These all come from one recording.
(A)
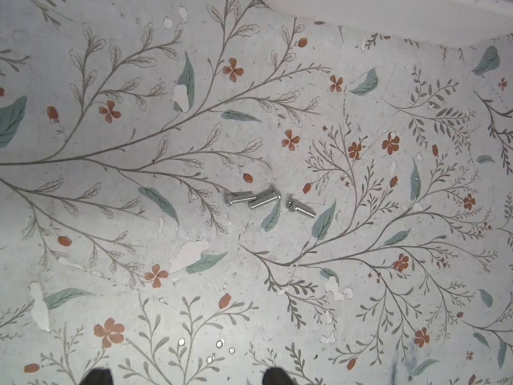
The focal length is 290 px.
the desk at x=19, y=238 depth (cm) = 15
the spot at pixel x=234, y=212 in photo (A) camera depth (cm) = 21
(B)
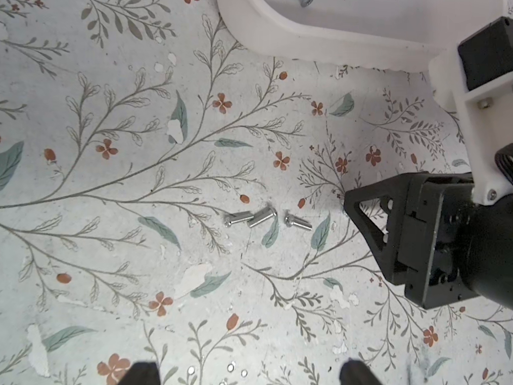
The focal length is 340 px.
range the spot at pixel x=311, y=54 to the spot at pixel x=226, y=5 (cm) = 7
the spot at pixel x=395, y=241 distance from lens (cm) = 22
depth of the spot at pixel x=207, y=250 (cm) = 24
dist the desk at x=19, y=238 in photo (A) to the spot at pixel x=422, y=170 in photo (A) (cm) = 30
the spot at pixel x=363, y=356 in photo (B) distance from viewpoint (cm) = 29
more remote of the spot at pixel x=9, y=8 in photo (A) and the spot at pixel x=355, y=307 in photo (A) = spot at pixel x=355, y=307 in photo (A)
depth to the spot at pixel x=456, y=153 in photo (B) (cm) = 34
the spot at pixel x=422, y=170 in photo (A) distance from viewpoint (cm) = 28
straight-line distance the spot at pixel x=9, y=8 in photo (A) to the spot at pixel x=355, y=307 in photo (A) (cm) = 30
